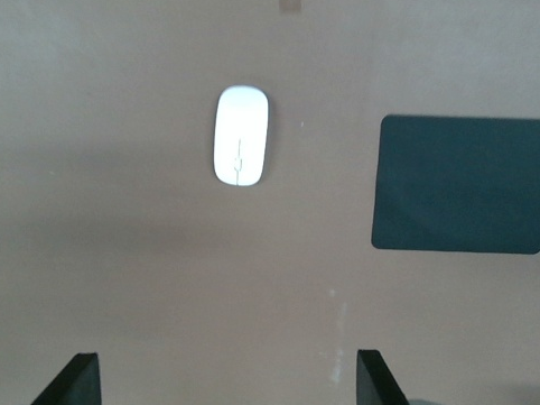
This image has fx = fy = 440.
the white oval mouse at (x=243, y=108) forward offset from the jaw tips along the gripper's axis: 339 mm
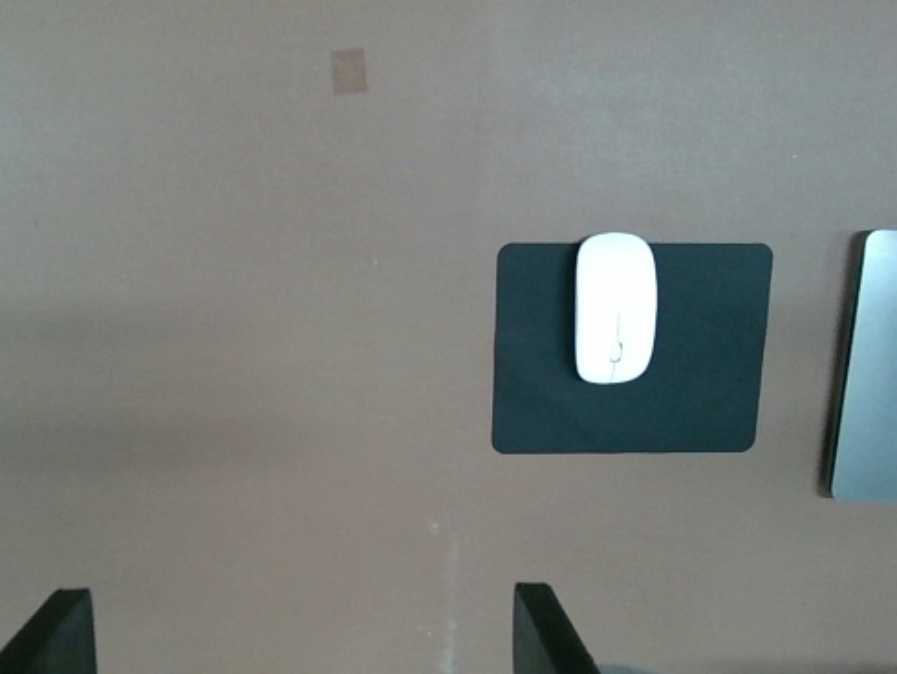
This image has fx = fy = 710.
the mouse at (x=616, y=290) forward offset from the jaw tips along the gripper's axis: 354 mm
